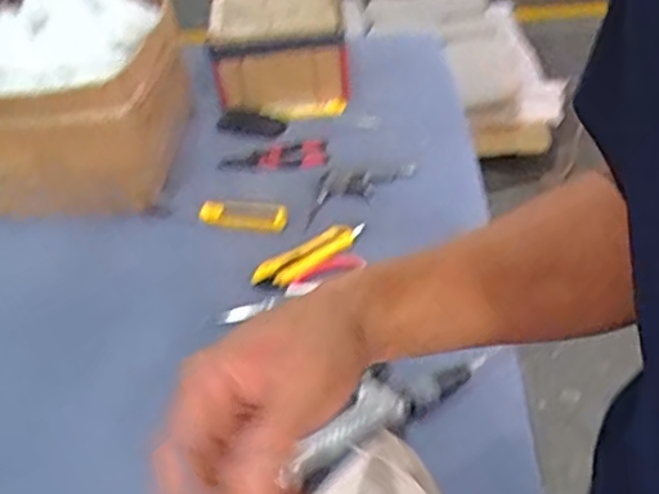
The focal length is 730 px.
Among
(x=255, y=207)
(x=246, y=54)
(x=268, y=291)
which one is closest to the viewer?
(x=268, y=291)

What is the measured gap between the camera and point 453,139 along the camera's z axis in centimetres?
104.0

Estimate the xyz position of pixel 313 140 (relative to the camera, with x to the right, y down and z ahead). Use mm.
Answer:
(-24, -156, 1077)

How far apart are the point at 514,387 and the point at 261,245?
14.65 inches

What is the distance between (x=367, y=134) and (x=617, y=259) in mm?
700

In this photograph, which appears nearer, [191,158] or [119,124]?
[119,124]

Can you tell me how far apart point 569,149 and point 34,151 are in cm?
172.7

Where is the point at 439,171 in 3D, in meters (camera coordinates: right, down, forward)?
(0.149, -0.102, 0.995)

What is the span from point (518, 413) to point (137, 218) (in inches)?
20.95

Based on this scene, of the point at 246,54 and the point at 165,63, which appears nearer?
the point at 165,63

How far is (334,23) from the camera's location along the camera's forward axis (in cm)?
109.9

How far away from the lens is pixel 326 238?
0.891 meters

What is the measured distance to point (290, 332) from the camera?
0.323 metres

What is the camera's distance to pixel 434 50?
128.0 centimetres

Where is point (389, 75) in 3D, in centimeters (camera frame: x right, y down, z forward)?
(10.1, -29.0, 124.2)

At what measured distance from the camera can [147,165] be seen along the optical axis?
97.9 centimetres

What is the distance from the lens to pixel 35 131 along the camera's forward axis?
89.1 cm

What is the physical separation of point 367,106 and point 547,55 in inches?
70.11

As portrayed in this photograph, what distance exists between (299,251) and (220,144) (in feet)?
0.869

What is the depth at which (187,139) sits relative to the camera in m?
1.045

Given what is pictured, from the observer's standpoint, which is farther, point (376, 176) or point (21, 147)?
point (376, 176)

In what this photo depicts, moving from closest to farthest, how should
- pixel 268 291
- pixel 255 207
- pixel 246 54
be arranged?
pixel 268 291 < pixel 255 207 < pixel 246 54

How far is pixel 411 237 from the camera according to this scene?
934mm
